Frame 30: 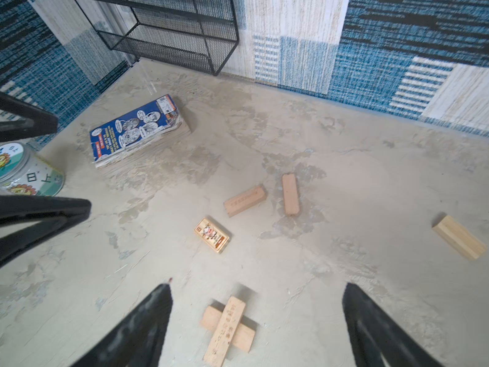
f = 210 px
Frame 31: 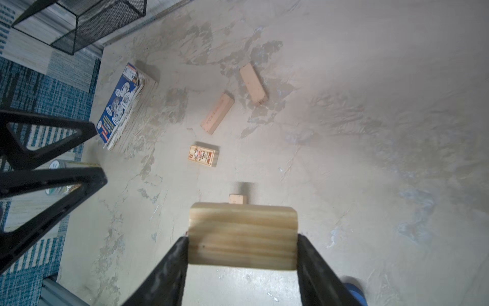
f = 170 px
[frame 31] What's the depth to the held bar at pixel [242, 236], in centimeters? 9.3 centimeters, roughly.
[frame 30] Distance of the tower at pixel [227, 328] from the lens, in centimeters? Maybe 27.6 centimeters.
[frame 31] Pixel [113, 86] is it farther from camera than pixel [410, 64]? Yes
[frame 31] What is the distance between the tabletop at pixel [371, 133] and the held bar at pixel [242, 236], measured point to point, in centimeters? Estimated: 22.4 centimeters.
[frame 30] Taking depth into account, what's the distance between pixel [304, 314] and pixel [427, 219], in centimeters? They're about 25.3 centimeters apart.
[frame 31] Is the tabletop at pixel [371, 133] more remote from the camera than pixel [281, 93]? No
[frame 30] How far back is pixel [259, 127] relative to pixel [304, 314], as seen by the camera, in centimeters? About 17.8 centimeters.
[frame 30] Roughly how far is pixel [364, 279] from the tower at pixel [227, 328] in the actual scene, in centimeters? Estimated: 20.7 centimeters.
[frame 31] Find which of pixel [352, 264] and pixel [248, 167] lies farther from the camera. Pixel [248, 167] is further.
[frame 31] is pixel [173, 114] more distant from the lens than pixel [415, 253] Yes
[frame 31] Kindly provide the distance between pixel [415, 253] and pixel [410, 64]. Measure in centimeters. My estimate is 21.3 centimeters.
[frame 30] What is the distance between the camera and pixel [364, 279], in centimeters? That's 30.3 centimeters.
